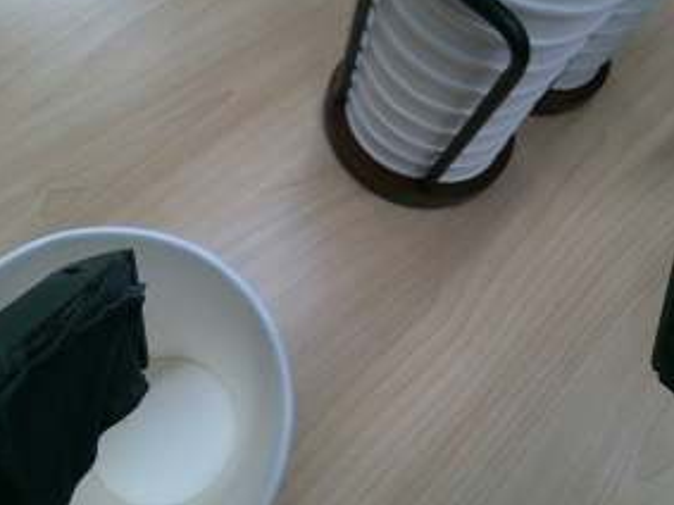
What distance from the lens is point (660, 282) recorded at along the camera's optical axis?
11.17 inches

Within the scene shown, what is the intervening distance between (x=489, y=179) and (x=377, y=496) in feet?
0.546

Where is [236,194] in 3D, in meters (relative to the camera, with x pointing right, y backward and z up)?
(-0.050, -0.259, 0.029)

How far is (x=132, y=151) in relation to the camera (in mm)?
258

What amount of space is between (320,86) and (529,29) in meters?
0.144

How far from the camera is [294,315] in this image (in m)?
0.242

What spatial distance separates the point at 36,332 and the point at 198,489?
0.167m

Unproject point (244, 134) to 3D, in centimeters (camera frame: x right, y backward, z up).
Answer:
(-4.9, -27.2, 6.2)

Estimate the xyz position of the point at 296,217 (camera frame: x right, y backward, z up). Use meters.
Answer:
(-0.020, -0.260, 0.017)

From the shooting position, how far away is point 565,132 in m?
0.311

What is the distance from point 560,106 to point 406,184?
120 millimetres

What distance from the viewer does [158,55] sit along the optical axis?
0.281m

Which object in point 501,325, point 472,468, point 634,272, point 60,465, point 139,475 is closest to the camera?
point 60,465

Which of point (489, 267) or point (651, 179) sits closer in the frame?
point (489, 267)

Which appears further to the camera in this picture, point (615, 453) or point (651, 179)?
point (651, 179)

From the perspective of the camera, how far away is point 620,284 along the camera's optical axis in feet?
0.914

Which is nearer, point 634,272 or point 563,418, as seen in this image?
point 563,418

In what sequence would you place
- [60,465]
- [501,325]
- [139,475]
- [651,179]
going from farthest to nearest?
[651,179], [501,325], [139,475], [60,465]

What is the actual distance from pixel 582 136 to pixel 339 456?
0.773ft

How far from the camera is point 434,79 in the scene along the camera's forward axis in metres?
0.199

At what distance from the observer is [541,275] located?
0.892 feet

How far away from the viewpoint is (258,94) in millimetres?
283
